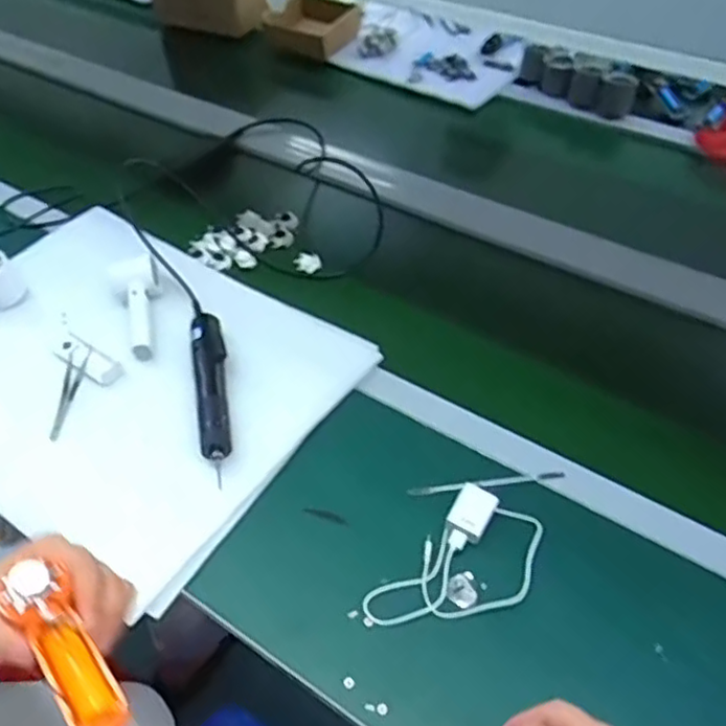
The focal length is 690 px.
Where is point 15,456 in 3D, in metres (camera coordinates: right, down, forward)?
(-0.375, 0.101, 0.740)

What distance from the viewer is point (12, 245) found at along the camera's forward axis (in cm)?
101.1

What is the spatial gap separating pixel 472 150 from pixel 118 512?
3.281ft

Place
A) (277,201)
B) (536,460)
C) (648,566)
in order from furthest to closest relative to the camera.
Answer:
(277,201), (536,460), (648,566)

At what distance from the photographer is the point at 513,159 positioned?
135.2 cm

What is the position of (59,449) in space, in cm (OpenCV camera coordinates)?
(-33.5, 9.5, 75.7)

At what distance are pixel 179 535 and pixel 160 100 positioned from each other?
87.9 cm

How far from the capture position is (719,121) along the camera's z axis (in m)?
1.086

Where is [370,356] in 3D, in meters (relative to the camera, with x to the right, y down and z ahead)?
(0.009, -0.008, 0.820)

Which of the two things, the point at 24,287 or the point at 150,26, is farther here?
the point at 150,26

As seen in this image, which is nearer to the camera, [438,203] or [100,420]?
[100,420]

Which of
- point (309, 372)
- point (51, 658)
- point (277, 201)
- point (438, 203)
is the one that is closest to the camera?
point (51, 658)

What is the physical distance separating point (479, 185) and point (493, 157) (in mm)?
114

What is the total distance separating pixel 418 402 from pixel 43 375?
1.453 feet

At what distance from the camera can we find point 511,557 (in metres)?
0.662

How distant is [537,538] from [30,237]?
2.725 feet

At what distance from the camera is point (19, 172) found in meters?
1.161

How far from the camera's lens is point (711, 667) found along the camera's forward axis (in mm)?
604

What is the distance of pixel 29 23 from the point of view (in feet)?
5.478

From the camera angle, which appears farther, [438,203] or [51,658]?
[438,203]

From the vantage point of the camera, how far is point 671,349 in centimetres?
97.4

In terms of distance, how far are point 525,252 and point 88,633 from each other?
78.2 cm

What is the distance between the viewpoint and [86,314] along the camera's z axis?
0.872 meters
